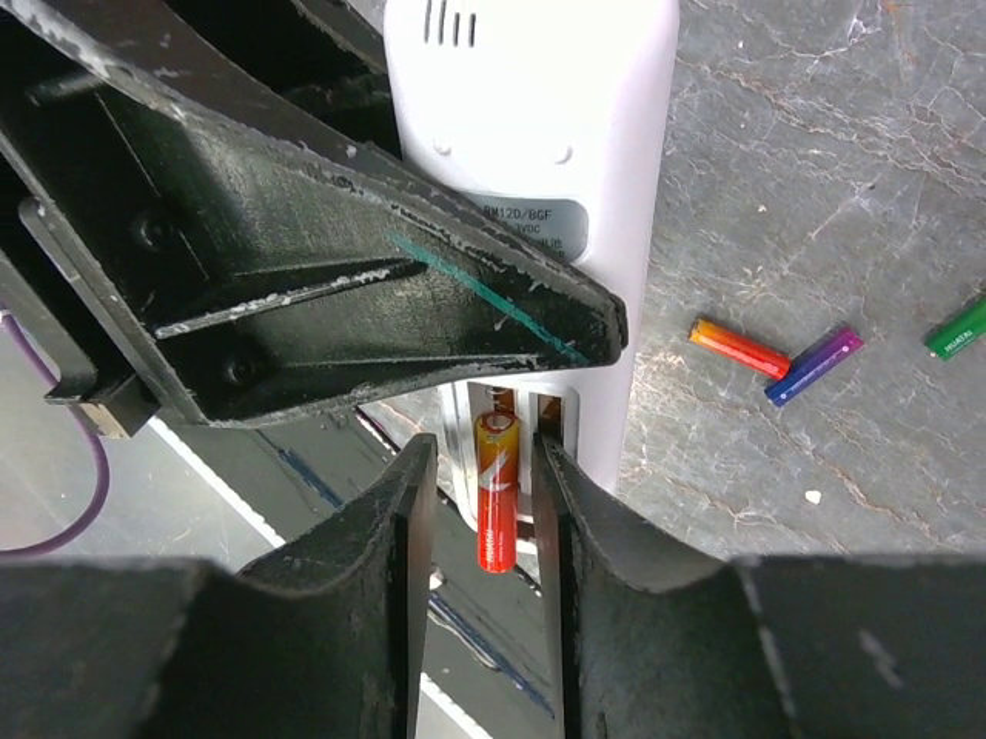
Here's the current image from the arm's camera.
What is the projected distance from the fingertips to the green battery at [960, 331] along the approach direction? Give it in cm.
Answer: Close to 7.5 cm.
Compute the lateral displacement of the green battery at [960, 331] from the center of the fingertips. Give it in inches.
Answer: For the green battery at [960, 331]: 7.3 in right.
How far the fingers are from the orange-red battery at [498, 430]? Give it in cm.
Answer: I estimate 1.4 cm.
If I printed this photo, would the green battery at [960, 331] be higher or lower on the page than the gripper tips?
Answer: In the photo, the green battery at [960, 331] appears higher than the gripper tips.
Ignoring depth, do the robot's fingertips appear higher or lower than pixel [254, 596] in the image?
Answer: In the image, the robot's fingertips appear higher than pixel [254, 596].
